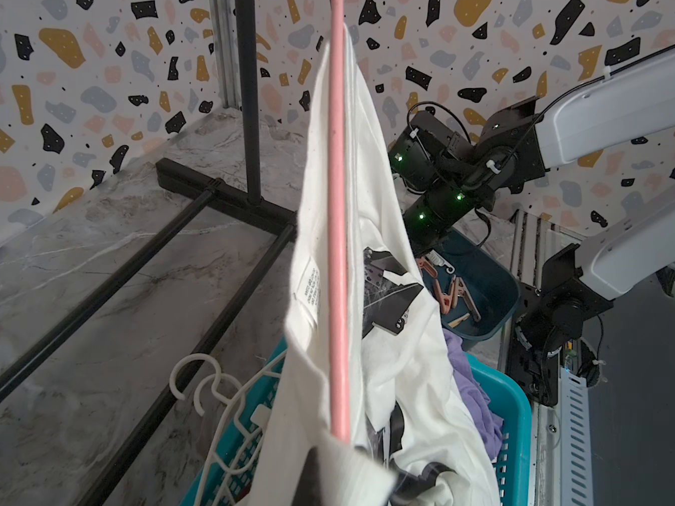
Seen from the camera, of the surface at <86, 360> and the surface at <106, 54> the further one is the surface at <106, 54>.
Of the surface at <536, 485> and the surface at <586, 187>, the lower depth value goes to the surface at <536, 485>.
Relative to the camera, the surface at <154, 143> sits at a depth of 71.9cm.
